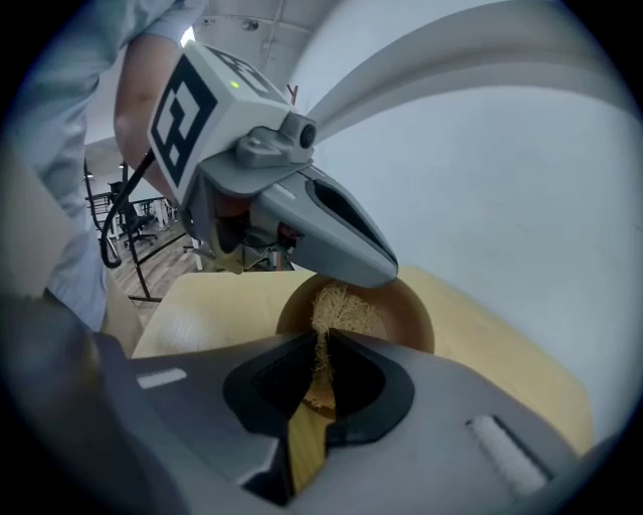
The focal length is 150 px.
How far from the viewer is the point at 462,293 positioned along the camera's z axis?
30.8 centimetres

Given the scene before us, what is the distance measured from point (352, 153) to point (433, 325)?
797 mm

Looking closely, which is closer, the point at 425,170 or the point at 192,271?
the point at 425,170

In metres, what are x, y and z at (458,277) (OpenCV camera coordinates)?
(0.361, 0.059, 0.323)

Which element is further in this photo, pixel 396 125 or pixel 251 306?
pixel 396 125

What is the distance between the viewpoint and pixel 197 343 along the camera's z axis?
0.119m

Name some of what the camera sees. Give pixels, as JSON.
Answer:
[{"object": "bowl", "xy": [406, 314]}]

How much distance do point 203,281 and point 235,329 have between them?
0.121 metres

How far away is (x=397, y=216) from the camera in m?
0.500

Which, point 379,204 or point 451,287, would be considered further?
point 379,204

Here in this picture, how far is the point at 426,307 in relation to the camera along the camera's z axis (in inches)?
9.63

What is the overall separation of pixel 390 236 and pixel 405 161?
0.274m

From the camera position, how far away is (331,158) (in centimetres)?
86.9

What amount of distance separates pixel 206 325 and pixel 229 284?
0.282 ft

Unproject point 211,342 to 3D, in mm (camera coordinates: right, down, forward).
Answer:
(-118, 92, 126)

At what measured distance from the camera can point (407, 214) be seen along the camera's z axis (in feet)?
1.515

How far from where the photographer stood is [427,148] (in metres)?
0.357

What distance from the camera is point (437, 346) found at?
162mm
